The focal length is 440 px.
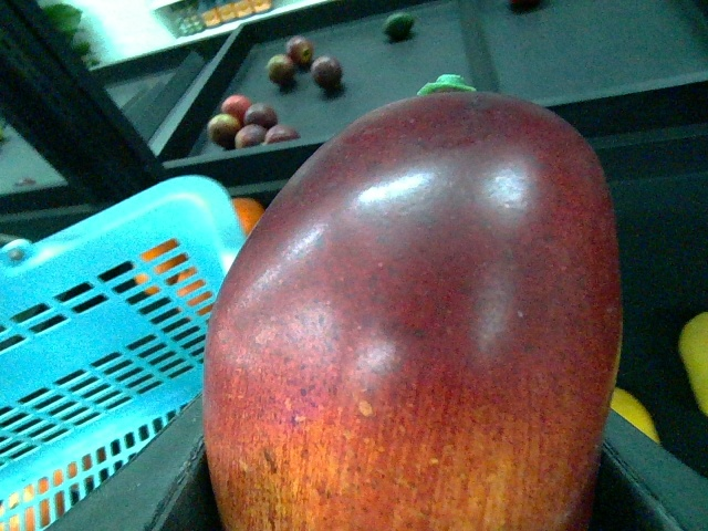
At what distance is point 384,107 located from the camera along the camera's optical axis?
3.09 inches

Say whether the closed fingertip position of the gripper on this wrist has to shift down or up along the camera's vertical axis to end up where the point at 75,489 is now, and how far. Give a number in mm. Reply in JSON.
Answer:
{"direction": "down", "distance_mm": 159}

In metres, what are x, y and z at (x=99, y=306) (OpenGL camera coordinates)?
(-0.170, -0.024, -0.290)

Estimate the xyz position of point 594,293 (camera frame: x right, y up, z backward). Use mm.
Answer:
(34, -3, -62)

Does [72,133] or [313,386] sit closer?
[313,386]

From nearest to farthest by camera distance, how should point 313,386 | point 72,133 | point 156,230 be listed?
point 313,386, point 156,230, point 72,133

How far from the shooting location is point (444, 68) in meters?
0.983

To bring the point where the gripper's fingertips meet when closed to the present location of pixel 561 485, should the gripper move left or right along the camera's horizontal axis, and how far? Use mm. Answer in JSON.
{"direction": "right", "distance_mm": 20}

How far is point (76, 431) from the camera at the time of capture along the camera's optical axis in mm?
360

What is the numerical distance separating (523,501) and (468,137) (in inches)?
2.01

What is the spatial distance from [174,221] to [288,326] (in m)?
0.237

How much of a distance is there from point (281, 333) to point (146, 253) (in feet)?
0.867

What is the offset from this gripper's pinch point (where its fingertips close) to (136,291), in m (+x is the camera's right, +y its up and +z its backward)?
(-0.153, 0.009, -0.192)

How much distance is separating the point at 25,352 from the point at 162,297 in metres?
0.094

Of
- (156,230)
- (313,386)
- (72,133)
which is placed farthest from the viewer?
(72,133)

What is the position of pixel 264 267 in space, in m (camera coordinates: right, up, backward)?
(-0.014, 0.001, -0.067)

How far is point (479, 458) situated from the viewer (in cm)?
5.5

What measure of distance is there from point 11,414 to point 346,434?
1.175 ft

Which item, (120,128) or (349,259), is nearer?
(349,259)

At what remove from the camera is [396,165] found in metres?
0.066

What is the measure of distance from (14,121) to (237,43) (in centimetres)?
76.0

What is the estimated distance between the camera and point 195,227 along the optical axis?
27.4cm

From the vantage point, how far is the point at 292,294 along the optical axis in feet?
0.206

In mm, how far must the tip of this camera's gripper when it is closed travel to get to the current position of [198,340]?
301

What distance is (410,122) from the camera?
0.071 metres

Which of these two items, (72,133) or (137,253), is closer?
(137,253)

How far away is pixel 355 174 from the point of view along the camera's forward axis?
0.068 m
